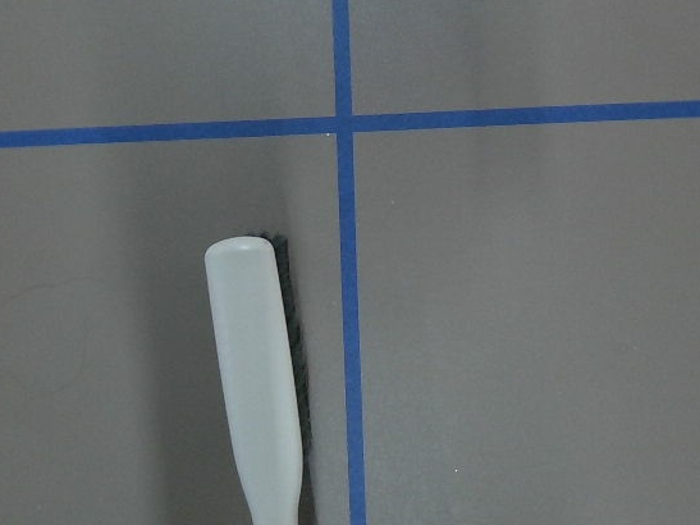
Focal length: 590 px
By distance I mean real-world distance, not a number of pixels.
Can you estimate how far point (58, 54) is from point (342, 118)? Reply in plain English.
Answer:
The distance from point (342, 118) to point (58, 54) is 17.9 centimeters.
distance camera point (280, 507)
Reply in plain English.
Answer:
Point (280, 507) is at a depth of 32.8 centimeters.
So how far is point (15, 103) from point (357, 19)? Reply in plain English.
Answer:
The straight-line distance between point (15, 103) and point (357, 19) is 21.6 centimeters.
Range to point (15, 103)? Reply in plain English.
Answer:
From the viewpoint of this photo, point (15, 103) is 36.8 centimeters away.
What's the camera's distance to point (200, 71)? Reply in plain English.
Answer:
Seen from the camera, point (200, 71) lies at a depth of 36.0 centimeters.
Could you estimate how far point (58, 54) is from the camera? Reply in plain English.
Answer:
The camera's distance to point (58, 54) comes out to 36.4 centimeters.
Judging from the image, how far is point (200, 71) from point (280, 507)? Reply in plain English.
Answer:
The distance of point (200, 71) from point (280, 507) is about 25.9 centimeters.
